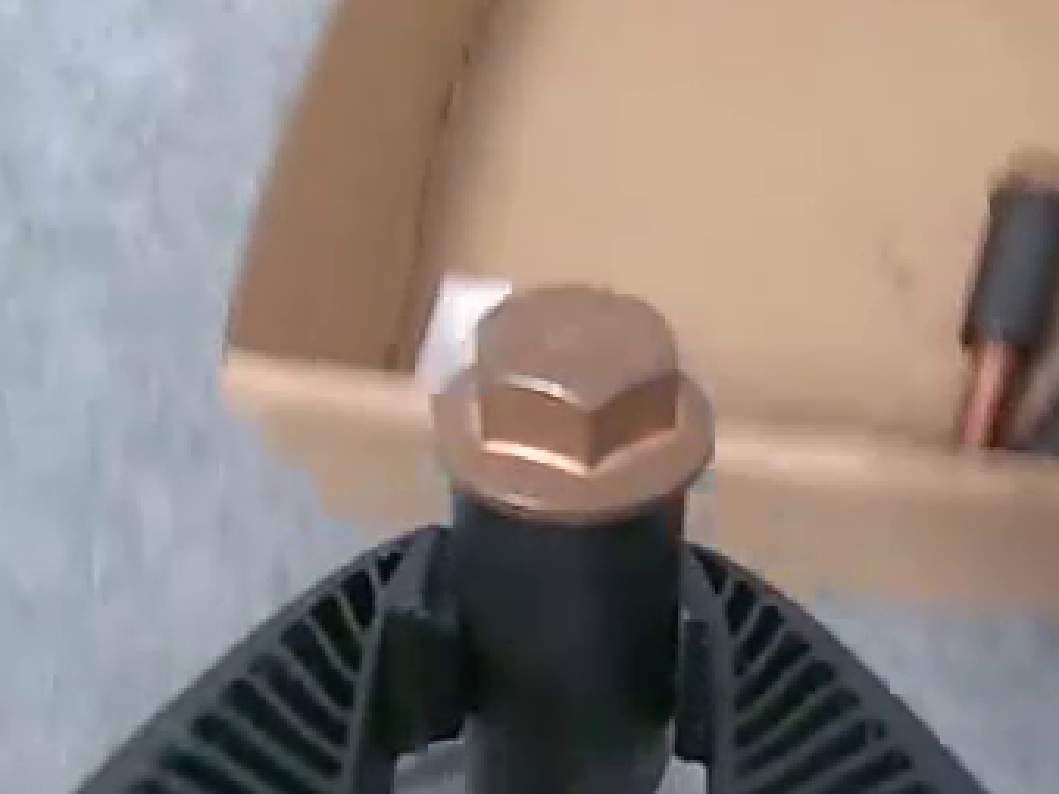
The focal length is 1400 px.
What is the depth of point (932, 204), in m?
0.322
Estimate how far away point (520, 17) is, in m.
0.369
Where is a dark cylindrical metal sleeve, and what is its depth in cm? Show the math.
Location: (570, 608)
Edges: (471, 667), (677, 665)
Size in pixels = √((677 - 471)² + (667 - 665)²) = 206 px
True size ≈ 1.7 cm
Distance = focal length × true size / size in pixels = 1400 × 1.7 / 206 = 11.6 cm
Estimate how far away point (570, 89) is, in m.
0.355
